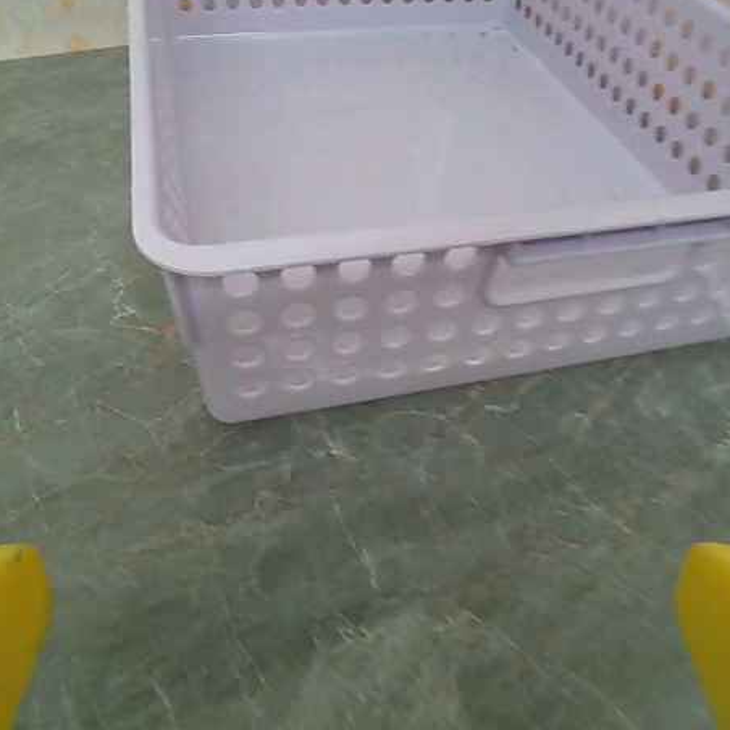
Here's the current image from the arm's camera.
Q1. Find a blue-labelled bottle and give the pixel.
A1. I can't see the blue-labelled bottle here.

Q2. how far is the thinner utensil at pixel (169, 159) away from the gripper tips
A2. I can't find the thinner utensil in this picture.

